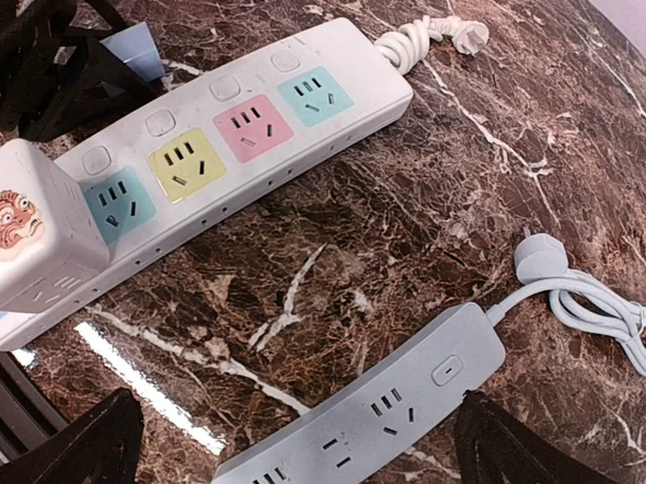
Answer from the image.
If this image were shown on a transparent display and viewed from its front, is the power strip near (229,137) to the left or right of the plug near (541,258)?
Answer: Left
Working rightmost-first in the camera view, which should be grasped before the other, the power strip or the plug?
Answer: The plug
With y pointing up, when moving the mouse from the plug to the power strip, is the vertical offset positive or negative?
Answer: Positive
